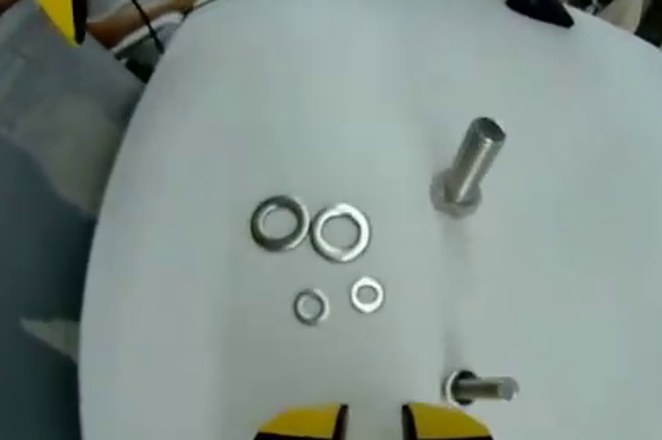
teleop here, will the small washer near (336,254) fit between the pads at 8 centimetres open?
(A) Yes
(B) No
(A)
